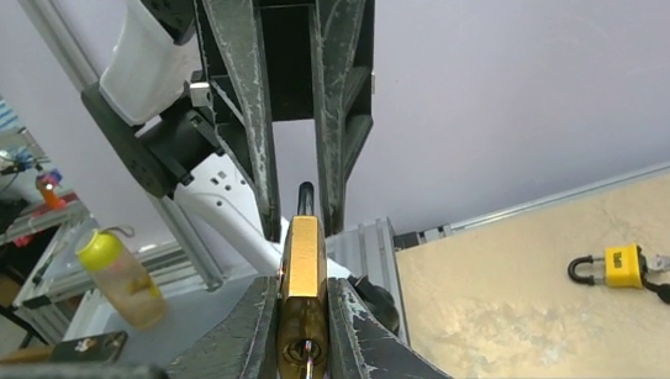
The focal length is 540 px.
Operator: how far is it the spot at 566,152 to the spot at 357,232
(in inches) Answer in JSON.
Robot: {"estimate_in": 13.0}
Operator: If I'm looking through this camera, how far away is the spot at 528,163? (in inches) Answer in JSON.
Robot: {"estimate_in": 31.4}
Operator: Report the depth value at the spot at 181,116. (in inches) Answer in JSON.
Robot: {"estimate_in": 20.7}
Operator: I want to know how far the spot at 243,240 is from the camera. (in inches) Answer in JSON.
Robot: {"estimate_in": 20.9}
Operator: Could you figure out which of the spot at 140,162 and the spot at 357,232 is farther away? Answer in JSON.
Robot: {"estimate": "spot at 357,232"}
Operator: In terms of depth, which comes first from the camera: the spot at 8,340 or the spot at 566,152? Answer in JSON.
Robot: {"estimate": "spot at 566,152"}
